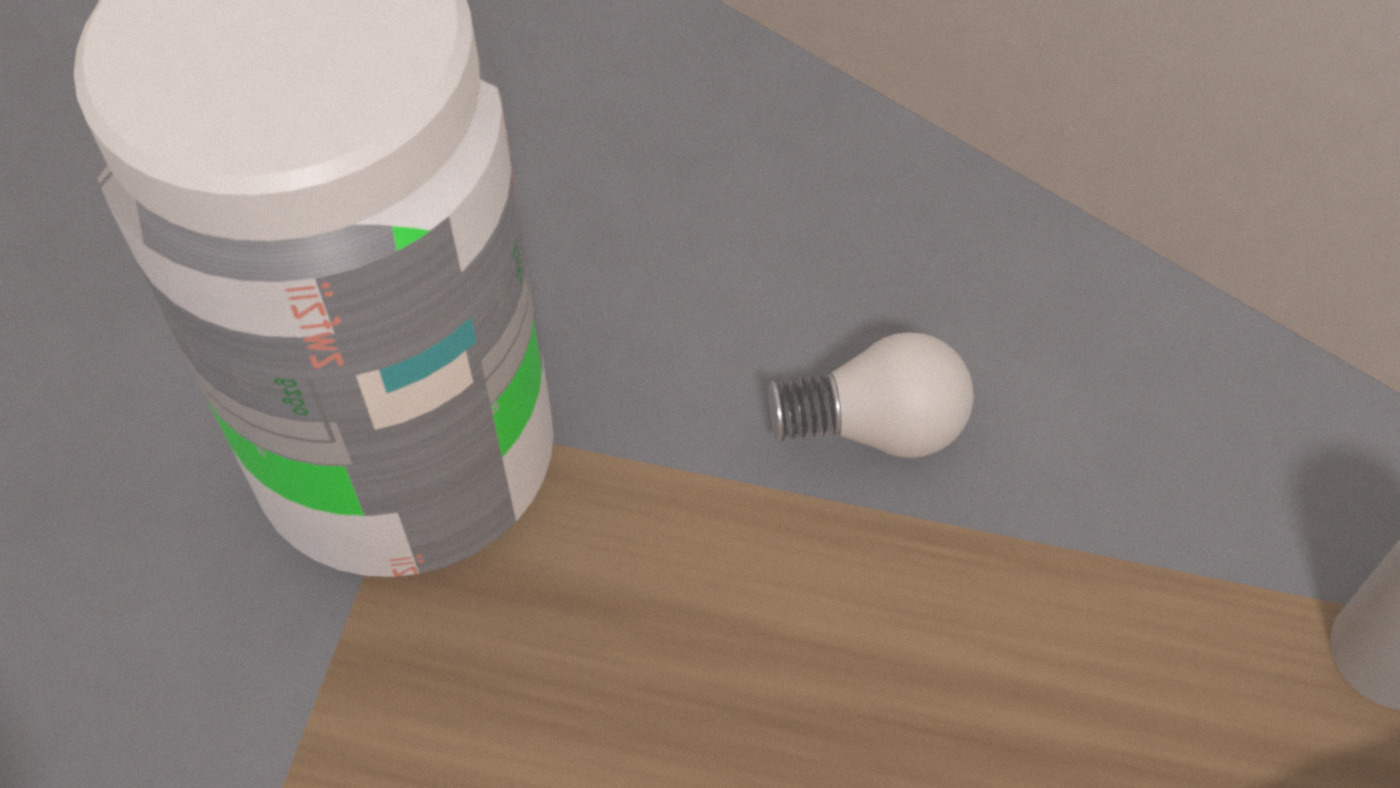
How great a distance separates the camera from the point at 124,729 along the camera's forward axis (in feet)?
1.06

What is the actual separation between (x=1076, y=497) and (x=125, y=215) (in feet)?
0.69

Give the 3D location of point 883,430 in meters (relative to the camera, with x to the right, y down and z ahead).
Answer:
(0.040, 0.008, 0.340)

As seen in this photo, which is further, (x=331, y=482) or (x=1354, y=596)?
(x=1354, y=596)

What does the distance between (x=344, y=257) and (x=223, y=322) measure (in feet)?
0.09

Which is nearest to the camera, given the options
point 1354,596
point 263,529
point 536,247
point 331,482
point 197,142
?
point 197,142

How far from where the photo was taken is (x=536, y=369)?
321mm

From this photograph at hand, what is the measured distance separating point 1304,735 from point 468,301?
191 mm

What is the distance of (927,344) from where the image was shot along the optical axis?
342 mm

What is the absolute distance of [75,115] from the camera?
0.41m

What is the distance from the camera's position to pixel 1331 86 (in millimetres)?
769

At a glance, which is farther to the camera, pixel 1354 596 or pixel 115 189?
pixel 1354 596

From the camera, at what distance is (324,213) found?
0.24 meters

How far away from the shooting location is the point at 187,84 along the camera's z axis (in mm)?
241

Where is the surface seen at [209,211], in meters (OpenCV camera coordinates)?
(-0.074, -0.027, 0.237)

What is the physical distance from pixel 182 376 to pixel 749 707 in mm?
155

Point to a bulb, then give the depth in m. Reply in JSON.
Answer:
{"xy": [882, 398], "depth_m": 0.338}

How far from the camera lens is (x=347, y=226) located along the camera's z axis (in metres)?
0.25
